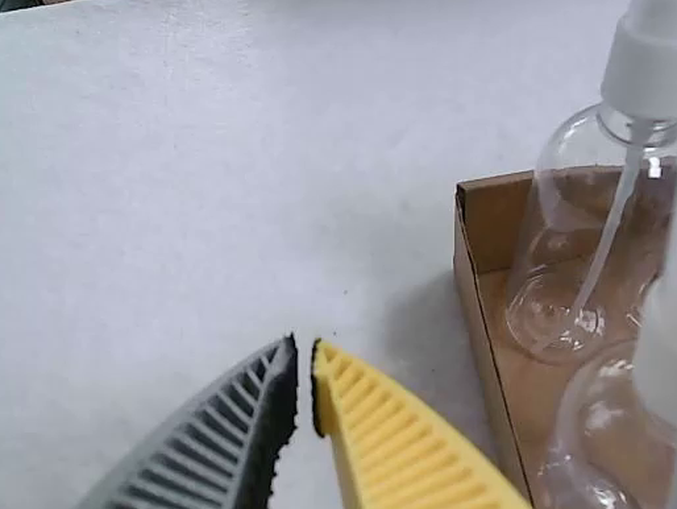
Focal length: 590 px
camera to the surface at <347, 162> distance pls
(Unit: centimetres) 29.8cm
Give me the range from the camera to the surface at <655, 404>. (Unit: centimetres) 10.2cm
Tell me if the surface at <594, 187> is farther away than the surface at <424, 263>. No
